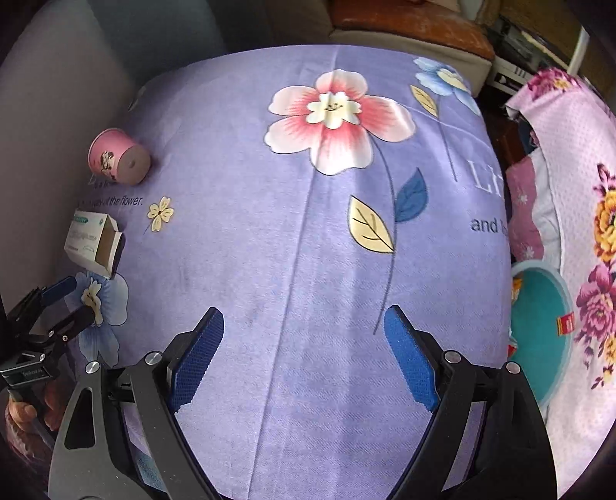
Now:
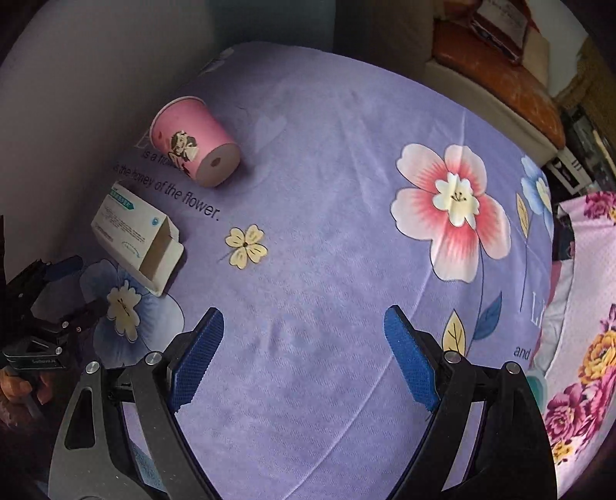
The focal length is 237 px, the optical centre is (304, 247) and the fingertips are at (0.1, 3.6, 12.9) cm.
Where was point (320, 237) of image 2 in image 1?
[209, 183]
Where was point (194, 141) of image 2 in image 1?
[112, 154]
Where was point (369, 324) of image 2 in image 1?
[262, 236]
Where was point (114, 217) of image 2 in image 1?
[77, 233]
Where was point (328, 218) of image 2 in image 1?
[215, 167]
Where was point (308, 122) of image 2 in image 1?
[197, 112]
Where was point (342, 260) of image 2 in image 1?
[228, 192]
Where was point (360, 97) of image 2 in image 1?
[237, 77]
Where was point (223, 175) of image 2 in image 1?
[142, 173]
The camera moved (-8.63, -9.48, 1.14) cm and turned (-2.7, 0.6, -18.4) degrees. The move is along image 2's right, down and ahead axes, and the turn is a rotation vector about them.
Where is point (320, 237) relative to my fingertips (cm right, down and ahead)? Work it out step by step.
In image 1: (209, 183)
Lens distortion: too large to triangulate
Estimated depth ~ 20.8 cm
Right of the camera = (x - centre x) * depth / focal length = (320 - 304) * 20.8 / 237 = 1.4 cm
Down from the camera = (y - centre y) * depth / focal length = (237 - 247) * 20.8 / 237 = -0.9 cm
From the fingertips = (right, down, depth) - fingertips = (1.4, -0.9, 20.8) - (0.1, 3.6, 12.9) = (1.3, -4.5, 7.9) cm
Would closing now pinch that exact spot? no
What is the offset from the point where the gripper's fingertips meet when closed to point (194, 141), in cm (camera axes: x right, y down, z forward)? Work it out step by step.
In image 1: (112, 154)
Lens distortion: too large to triangulate
Estimated depth ~ 17.5 cm
Right of the camera ~ -9.5 cm
Down from the camera ~ -9.2 cm
From the fingertips = (right, down, depth) - fingertips = (-9.5, -9.2, 17.5) - (0.1, 3.6, 12.9) = (-9.6, -12.8, 4.6) cm
Would closing now pinch that exact spot? no
